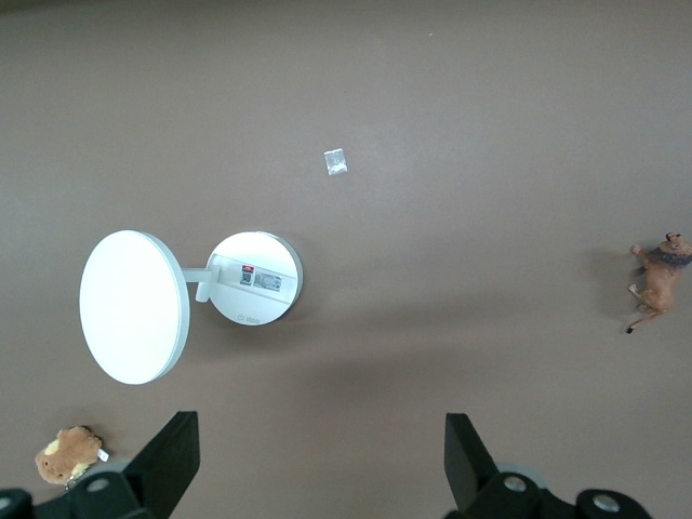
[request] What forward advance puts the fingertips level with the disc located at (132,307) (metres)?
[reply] around 0.151 metres
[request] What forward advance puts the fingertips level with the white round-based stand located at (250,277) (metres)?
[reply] around 0.365 metres
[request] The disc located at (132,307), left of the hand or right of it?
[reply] left
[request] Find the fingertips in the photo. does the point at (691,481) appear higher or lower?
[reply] lower
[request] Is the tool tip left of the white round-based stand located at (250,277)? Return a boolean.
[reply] false
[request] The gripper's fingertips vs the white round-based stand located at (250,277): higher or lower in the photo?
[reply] lower
